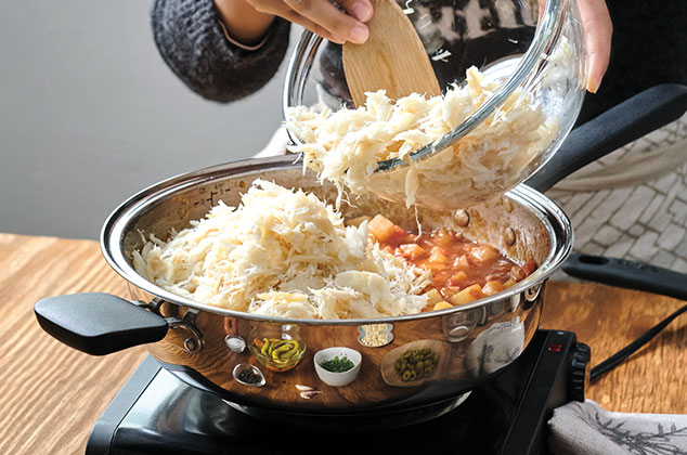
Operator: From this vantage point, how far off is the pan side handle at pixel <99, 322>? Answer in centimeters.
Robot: Looks like 71.0 cm.
